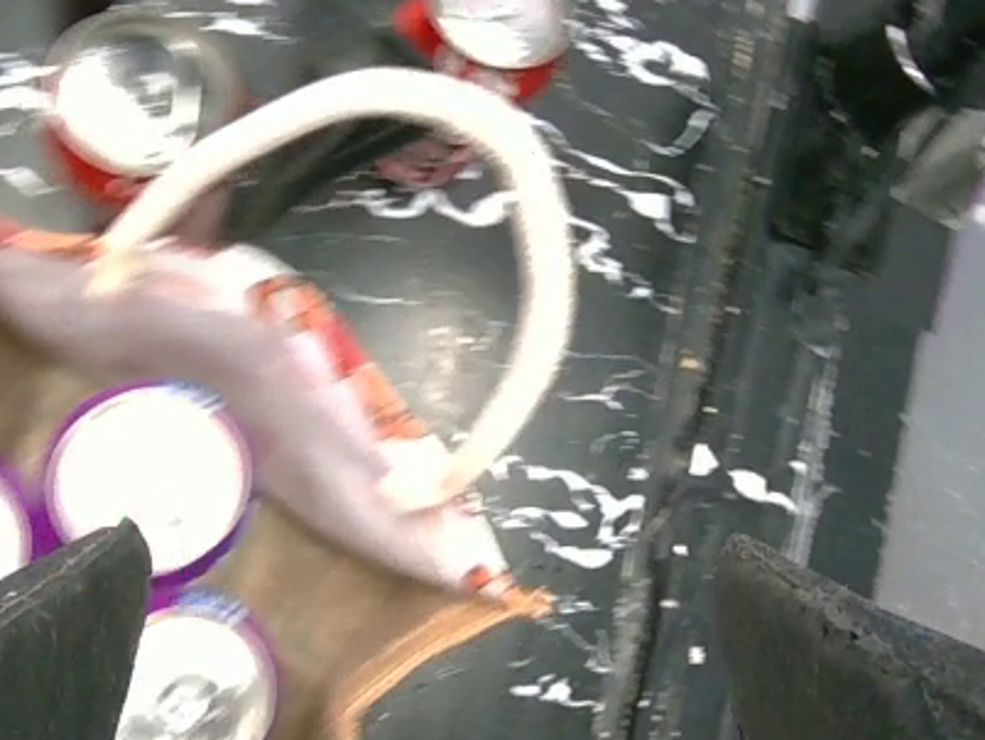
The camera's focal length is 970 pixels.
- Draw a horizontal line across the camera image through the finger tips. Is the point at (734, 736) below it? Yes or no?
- Yes.
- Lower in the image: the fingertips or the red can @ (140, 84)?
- The fingertips are lower in the image.
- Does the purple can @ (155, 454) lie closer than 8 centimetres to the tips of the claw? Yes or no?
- No.
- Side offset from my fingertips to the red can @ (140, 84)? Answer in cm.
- Looks like 9.1 centimetres left.
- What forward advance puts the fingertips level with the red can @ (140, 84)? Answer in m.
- Close to 0.190 metres.
